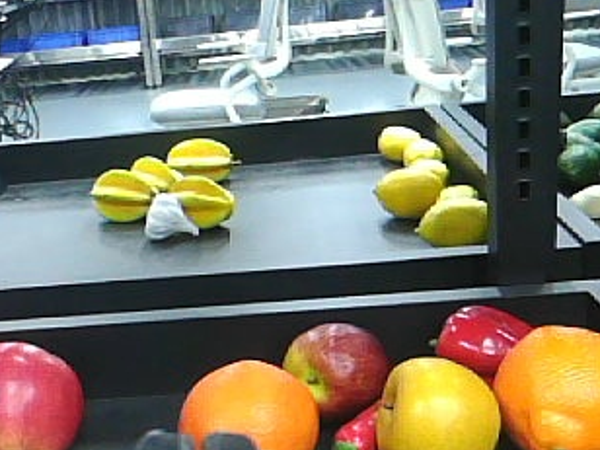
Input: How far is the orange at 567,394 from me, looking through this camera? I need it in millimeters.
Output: 634
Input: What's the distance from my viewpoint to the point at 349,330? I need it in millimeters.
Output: 739
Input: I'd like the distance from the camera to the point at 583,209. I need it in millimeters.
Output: 1050
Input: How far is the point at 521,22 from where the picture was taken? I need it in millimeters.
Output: 768
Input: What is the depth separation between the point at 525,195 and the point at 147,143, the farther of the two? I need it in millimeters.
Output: 716
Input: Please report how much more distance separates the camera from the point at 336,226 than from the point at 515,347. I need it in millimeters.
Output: 522
